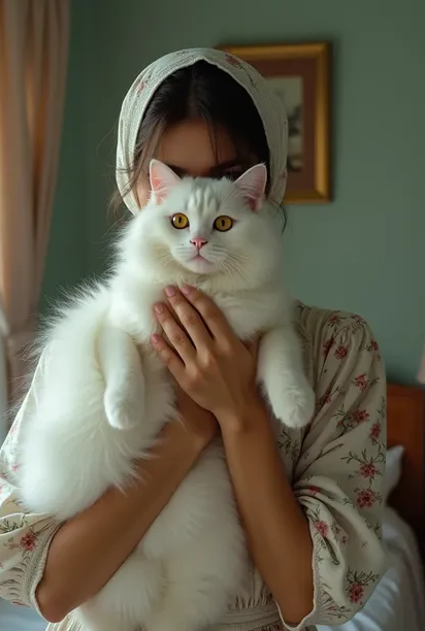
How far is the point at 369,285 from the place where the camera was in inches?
112

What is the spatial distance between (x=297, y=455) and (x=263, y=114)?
0.48 m

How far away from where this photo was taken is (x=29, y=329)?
2.40 metres

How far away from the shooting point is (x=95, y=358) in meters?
0.97

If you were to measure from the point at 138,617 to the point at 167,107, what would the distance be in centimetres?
68

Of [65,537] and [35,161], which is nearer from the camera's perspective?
[65,537]

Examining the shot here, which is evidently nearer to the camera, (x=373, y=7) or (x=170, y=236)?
(x=170, y=236)

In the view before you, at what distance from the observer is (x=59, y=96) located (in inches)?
101

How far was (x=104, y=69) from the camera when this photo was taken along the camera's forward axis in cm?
304

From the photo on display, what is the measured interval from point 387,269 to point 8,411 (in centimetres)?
154

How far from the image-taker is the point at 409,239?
110 inches

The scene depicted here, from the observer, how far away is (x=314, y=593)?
0.84 m

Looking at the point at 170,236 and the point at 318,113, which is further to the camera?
the point at 318,113

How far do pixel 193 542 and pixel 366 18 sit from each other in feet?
7.95

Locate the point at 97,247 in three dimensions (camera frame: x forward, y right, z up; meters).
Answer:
(3.11, -0.50, 0.30)

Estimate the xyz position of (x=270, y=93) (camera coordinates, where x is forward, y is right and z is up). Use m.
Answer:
(1.07, 0.09, 0.33)

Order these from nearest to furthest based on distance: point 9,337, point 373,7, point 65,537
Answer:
point 65,537
point 9,337
point 373,7

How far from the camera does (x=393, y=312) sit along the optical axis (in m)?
2.83

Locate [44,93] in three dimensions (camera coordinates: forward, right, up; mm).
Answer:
(2505, -589, 781)

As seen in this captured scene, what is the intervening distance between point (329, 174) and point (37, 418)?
2.09m

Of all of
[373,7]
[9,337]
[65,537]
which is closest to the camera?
[65,537]

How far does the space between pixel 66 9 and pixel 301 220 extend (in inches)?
46.8

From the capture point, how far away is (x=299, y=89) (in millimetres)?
2817
